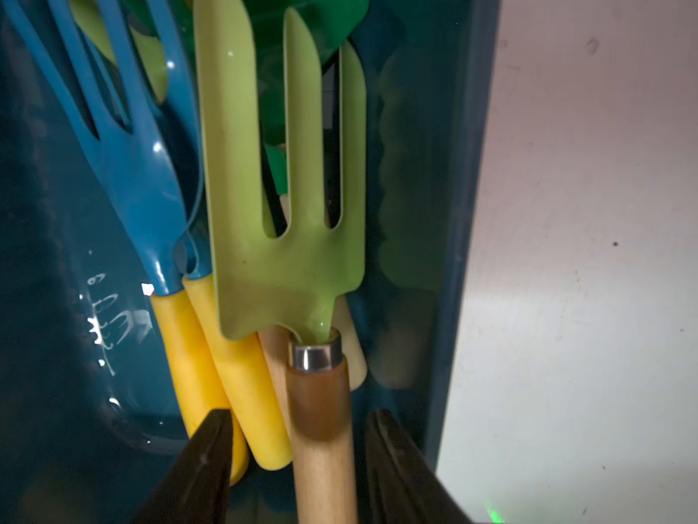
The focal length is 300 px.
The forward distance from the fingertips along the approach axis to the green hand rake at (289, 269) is 0.023 meters.
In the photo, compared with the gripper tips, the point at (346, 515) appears lower.
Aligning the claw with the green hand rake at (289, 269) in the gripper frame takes 0.006 meters left and 0.041 meters up.
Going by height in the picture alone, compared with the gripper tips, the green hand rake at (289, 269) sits higher.
